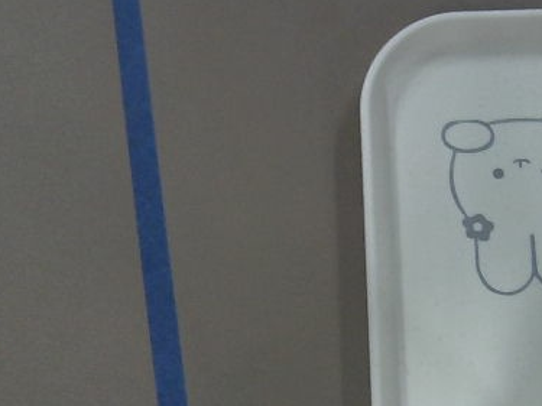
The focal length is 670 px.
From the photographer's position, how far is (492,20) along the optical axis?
0.234 metres

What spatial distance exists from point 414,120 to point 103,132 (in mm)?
111

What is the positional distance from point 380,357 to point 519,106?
10.2cm

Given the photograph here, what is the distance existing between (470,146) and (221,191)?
8.9cm

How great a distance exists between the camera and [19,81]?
25.5cm

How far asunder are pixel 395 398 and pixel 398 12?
139 mm

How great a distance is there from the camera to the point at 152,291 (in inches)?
9.34

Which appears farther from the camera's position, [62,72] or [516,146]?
[62,72]

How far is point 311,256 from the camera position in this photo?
0.233m

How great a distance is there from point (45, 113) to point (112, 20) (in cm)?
4.2

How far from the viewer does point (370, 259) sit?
22.5 cm

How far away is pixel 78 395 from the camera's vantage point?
0.233m

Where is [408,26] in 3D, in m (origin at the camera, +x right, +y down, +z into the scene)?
(0.050, -0.065, 0.246)

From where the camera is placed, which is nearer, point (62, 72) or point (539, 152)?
point (539, 152)

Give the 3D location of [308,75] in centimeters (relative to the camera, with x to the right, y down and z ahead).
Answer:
(1.4, -4.6, 24.5)

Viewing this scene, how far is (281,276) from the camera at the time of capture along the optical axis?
23.3 centimetres

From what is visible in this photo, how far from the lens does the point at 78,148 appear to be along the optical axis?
24.9cm

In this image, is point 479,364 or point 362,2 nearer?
point 479,364

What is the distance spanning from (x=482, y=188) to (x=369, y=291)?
0.054 meters

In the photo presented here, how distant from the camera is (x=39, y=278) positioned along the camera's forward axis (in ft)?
0.793

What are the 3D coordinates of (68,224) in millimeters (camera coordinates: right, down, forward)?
(-70, 8, 244)
